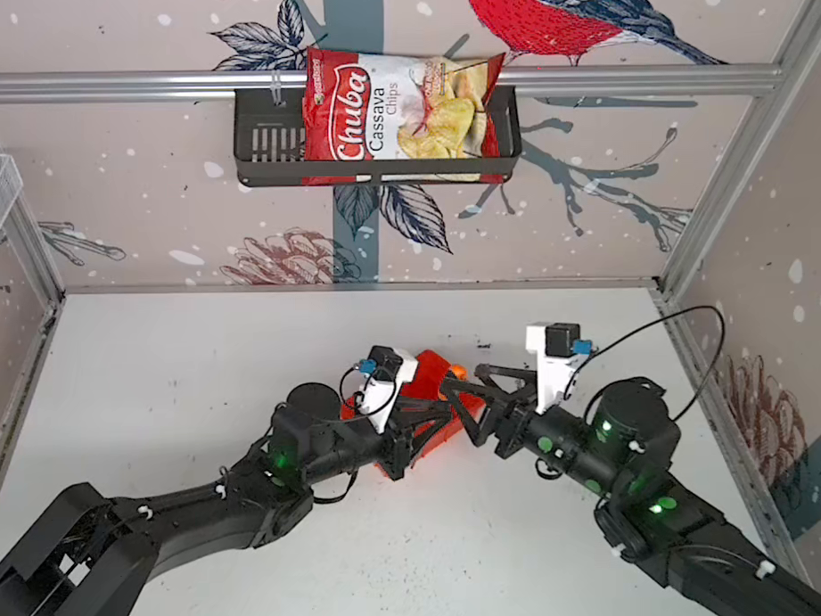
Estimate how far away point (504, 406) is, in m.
0.652
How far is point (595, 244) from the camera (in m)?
1.220
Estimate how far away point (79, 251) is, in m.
1.208
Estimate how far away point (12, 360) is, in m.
1.153
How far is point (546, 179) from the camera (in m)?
1.111
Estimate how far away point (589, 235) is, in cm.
120.5
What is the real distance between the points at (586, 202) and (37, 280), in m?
1.010
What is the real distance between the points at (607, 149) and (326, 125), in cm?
49.3
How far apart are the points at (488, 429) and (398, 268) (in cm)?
62.6
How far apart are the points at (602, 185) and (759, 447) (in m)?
0.495
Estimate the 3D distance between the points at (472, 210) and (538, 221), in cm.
12.8
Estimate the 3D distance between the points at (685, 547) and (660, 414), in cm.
11.4
